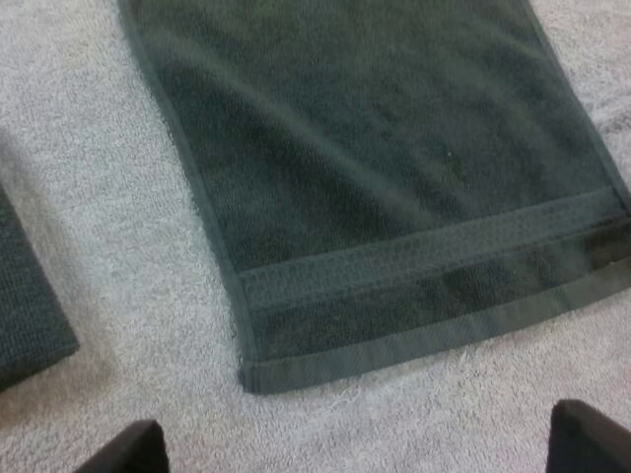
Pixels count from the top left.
| estimated depth of the spot at x=543, y=160 | 38.0cm |
| measured distance the spot at x=393, y=241 to the spot at x=47, y=310 | 18.1cm |
| the spot at x=491, y=83 camera distance | 38.7cm |
| camera-to-spot at x=47, y=310 distance | 25.9cm |
| the spot at x=143, y=260 z distance from camera | 31.0cm |
| the spot at x=393, y=241 depth value | 34.3cm |
